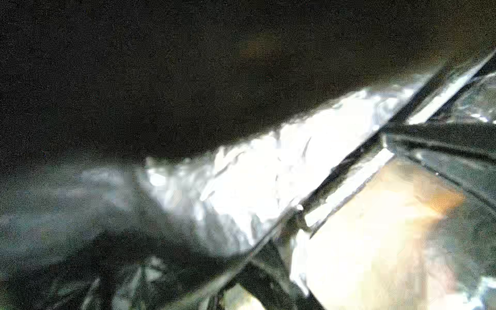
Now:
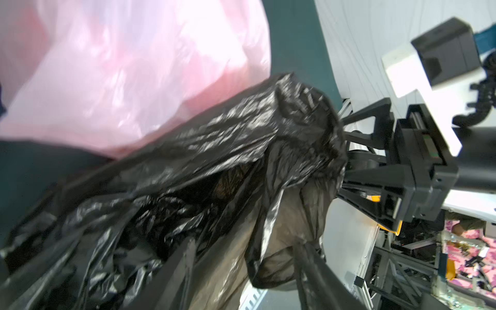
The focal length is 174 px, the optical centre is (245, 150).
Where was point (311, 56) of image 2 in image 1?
out of view
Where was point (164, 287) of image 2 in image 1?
on the gripper
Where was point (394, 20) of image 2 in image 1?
out of view
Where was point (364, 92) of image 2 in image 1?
out of view
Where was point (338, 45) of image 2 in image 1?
out of view
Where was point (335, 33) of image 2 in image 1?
out of view
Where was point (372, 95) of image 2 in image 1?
out of view
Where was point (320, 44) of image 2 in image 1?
out of view
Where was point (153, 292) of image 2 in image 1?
on the gripper
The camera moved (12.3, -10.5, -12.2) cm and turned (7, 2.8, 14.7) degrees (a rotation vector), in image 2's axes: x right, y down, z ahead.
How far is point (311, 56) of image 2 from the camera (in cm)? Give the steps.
Same point in image 1: out of view, so can't triangulate
Depth by eye ≈ 43.3 cm
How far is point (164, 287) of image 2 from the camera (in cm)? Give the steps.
Same point in image 1: it moves with the camera, so can't triangulate
Depth by eye ≈ 6.2 cm
